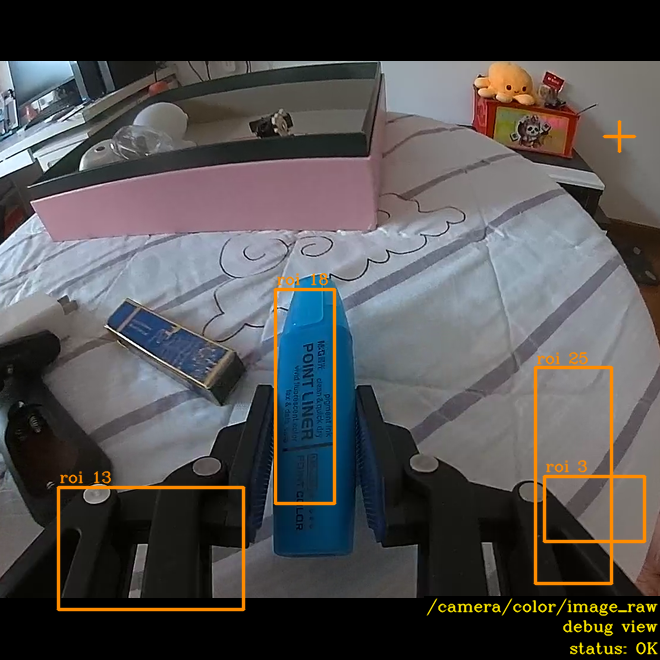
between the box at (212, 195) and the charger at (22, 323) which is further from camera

the box

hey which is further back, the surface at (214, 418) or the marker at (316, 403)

the surface at (214, 418)

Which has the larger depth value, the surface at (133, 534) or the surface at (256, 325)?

the surface at (256, 325)

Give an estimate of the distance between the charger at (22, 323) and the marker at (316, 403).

16.7 cm

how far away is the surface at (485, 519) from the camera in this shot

6.6 cm

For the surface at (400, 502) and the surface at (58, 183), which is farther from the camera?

the surface at (58, 183)

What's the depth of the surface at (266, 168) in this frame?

18.0 cm

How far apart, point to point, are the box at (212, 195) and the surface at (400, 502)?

19.0 cm

